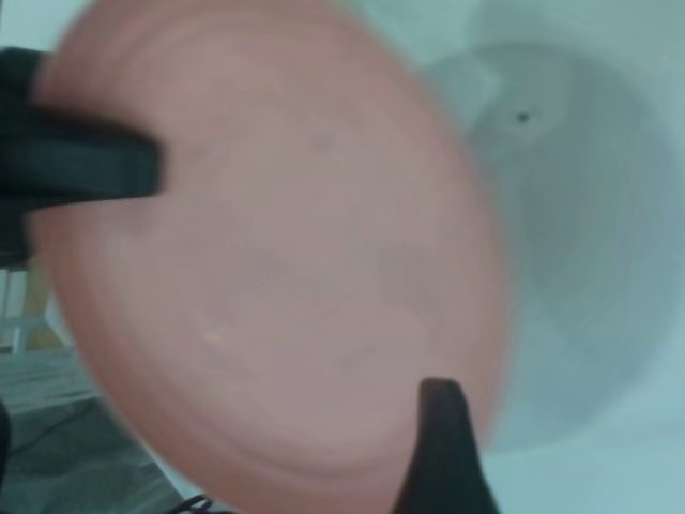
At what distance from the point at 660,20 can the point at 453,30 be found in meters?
0.097

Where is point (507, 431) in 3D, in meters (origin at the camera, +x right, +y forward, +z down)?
(0.080, 0.307, 0.079)

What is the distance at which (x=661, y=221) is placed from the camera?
0.256 meters

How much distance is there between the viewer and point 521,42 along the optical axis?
294mm

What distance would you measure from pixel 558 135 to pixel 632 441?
132 mm

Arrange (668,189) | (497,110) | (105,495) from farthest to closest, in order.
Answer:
(105,495) → (497,110) → (668,189)

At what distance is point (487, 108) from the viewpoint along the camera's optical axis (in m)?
0.307

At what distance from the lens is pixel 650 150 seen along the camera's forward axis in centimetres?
25.8

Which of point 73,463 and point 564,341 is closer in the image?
point 564,341

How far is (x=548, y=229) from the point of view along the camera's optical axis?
0.947 feet

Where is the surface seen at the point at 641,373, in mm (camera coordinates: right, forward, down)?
(123, 264, 45)

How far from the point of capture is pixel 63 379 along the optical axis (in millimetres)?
1381

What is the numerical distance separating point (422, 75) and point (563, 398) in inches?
6.72

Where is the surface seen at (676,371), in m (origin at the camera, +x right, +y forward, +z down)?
(0.132, 0.255, 0.042)

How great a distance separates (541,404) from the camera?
11.61 inches

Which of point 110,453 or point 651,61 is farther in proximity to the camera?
point 110,453

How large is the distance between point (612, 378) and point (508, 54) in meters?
0.150

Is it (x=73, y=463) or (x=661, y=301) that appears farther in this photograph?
(x=73, y=463)

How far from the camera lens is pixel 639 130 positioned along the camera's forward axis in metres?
0.261

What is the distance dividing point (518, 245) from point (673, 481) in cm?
11.4

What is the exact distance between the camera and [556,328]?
0.288 m

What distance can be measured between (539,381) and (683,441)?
0.061 metres

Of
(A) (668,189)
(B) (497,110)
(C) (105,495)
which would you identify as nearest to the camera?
(A) (668,189)
